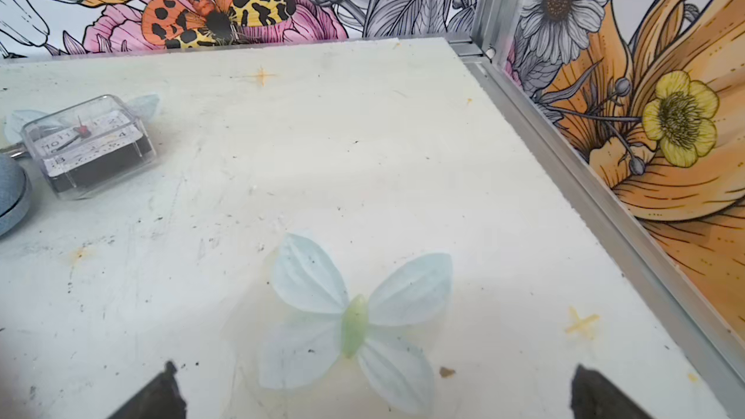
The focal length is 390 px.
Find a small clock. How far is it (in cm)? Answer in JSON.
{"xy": [88, 144], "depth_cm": 24.5}
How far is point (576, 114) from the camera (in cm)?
38.9
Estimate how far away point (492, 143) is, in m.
0.32
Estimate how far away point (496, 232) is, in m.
0.26
